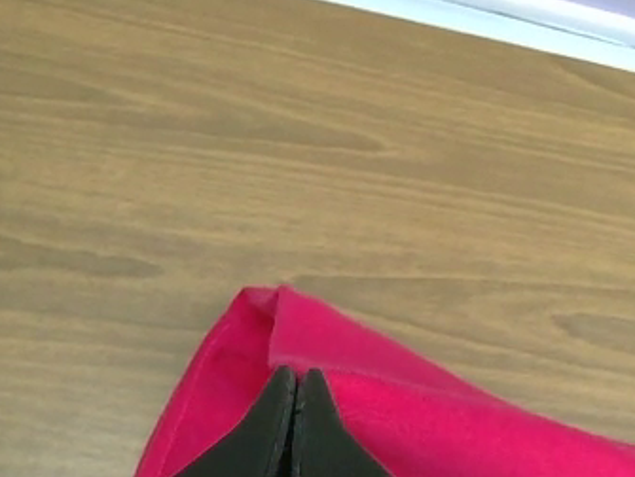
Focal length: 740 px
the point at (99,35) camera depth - 34.2 cm.
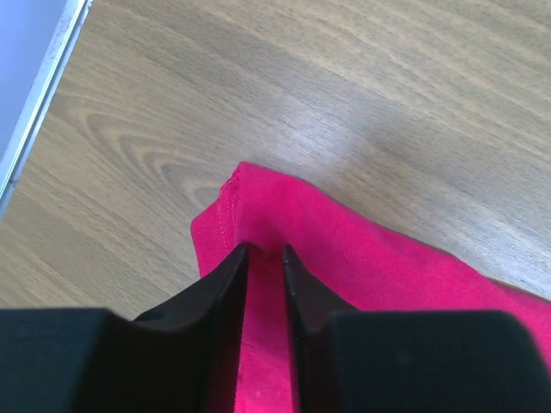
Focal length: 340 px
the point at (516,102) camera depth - 13.5 cm.
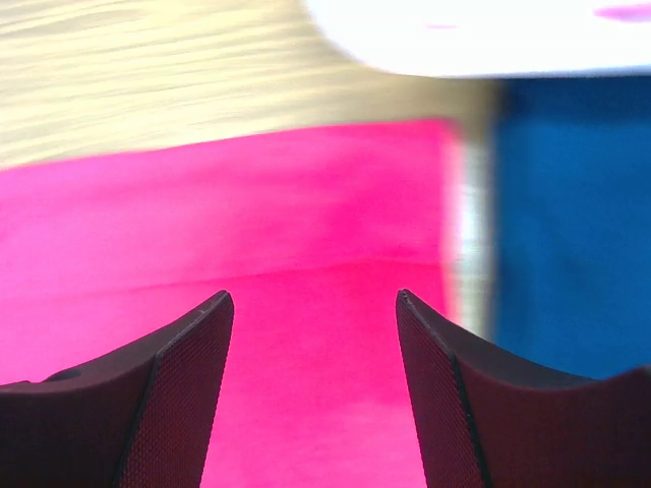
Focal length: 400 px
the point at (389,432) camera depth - 23.6 cm.
